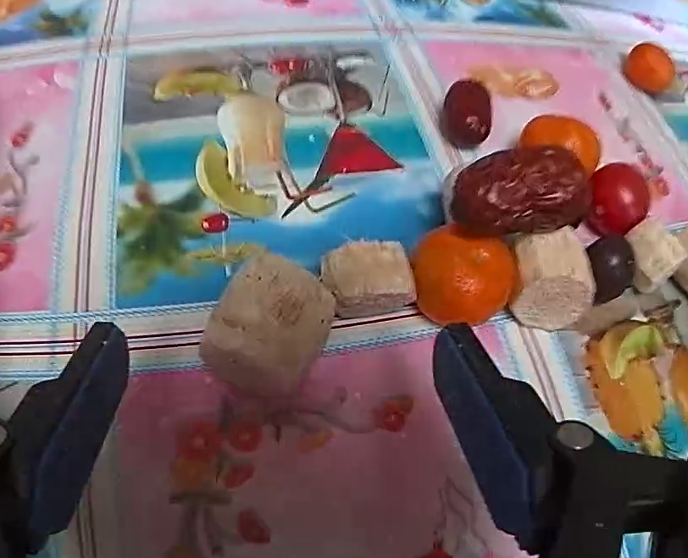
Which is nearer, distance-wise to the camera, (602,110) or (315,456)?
(315,456)

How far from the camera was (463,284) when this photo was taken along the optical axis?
0.15m

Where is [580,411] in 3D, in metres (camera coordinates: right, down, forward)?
(0.081, 0.047, 0.161)

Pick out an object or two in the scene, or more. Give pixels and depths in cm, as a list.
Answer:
- tan block (265, 333): 12.5 cm
- table (268, 553): 12.6 cm
- tomato (617, 199): 18.4 cm
- large date (522, 190): 14.0 cm
- lone orange (649, 66): 24.8 cm

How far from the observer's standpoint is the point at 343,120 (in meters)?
0.21

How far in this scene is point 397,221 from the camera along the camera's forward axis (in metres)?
0.19

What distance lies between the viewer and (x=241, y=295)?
0.418 ft

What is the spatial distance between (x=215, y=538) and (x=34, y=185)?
0.14 m

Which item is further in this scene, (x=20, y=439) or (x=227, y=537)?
(x=227, y=537)

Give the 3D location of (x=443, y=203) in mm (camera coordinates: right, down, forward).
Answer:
(38, -28, 195)

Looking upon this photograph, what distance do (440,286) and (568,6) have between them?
0.892 feet

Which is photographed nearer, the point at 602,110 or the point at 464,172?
the point at 464,172

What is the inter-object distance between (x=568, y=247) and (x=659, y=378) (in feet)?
0.23

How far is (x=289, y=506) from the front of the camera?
0.439 feet

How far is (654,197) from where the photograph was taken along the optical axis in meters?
0.22

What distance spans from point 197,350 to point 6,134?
0.13m

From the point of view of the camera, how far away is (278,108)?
8.09 inches

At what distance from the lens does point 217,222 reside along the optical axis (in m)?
0.17
